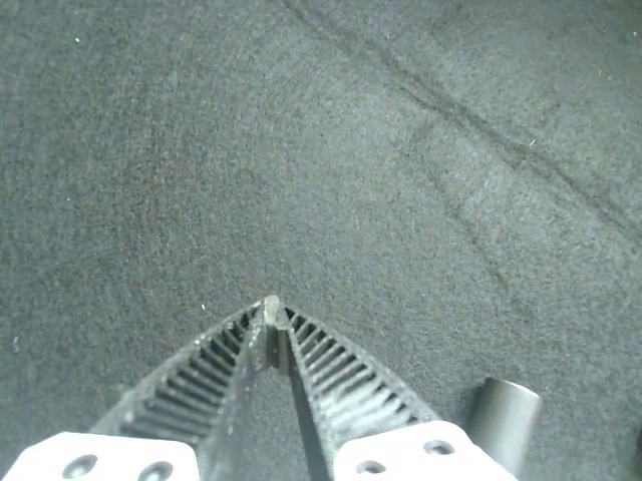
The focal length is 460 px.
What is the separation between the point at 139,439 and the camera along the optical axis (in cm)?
7.5

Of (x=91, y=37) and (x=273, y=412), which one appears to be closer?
(x=273, y=412)

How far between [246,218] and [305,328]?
62 millimetres

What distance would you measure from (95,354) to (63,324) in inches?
0.58

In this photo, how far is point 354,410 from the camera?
8.5 cm

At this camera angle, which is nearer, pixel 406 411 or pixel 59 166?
pixel 406 411

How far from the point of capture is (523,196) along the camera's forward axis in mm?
173

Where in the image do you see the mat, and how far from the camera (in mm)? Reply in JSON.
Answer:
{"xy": [151, 150], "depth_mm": 168}

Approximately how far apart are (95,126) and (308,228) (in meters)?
0.088

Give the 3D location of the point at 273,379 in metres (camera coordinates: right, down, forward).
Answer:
(-0.013, 0.047, 0.148)

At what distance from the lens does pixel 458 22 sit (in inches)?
7.64

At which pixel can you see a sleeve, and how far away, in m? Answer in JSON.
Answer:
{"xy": [507, 415], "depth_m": 0.138}

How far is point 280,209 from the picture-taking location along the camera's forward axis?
0.542 feet

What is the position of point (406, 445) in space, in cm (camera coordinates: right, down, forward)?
(1.5, 3.5, 7.5)

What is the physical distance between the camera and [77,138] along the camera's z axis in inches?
6.60

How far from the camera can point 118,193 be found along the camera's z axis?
0.533ft

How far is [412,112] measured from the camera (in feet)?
0.591

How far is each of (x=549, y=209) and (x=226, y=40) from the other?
0.142m
